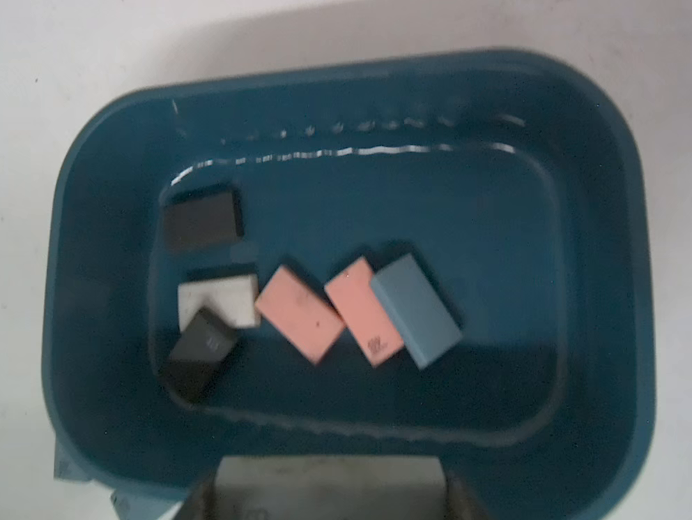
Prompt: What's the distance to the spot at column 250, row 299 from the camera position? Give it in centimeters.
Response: 24.8 cm.

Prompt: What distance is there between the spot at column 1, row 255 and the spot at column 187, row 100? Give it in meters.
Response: 0.194 m.

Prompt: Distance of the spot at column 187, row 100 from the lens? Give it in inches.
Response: 8.3 in.

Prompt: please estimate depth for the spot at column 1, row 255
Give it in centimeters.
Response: 30.2 cm.

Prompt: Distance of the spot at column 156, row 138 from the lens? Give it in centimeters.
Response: 23.5 cm.

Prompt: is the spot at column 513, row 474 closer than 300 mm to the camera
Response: Yes.

